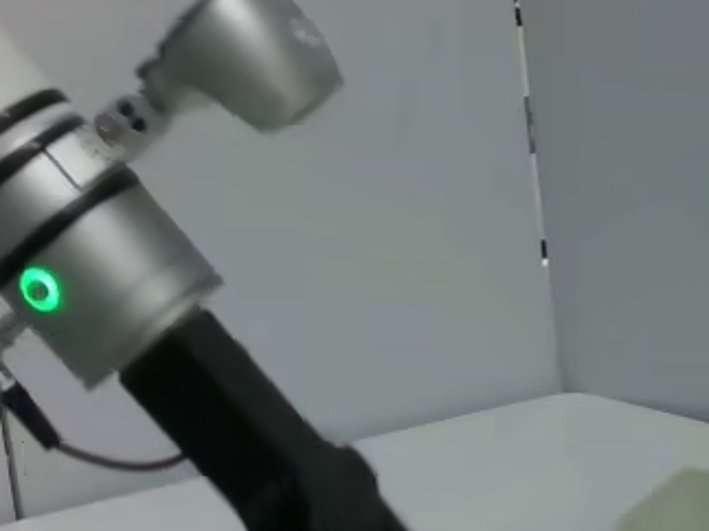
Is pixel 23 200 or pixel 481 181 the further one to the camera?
pixel 481 181

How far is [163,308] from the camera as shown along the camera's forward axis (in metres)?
0.42

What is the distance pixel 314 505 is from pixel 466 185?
1.953ft

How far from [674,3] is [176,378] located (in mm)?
532

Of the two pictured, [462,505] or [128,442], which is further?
[128,442]

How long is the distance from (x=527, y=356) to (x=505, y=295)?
0.05 m

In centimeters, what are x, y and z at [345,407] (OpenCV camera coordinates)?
(-0.6, 10.3, 96.4)

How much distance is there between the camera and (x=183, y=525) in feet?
2.66

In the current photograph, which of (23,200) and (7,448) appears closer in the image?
(23,200)

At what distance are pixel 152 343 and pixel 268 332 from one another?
0.52 m

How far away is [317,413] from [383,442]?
52 millimetres

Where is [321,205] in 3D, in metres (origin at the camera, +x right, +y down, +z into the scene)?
(-0.023, -0.043, 0.944)

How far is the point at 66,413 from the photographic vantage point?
89.4 cm

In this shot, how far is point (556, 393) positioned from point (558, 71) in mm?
252

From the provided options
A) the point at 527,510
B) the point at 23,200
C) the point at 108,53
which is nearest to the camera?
the point at 23,200

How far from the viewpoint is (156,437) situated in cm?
91.6

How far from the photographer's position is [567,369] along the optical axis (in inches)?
40.21

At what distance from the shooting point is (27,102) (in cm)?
43.0

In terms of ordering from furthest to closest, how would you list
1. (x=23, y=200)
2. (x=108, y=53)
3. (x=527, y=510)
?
(x=108, y=53) → (x=527, y=510) → (x=23, y=200)

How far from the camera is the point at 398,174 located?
963 millimetres

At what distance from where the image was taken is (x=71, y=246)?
1.375 ft

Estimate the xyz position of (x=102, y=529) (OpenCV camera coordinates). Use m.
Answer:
(-0.153, 0.162, 0.830)

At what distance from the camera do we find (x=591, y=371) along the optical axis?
0.99 meters
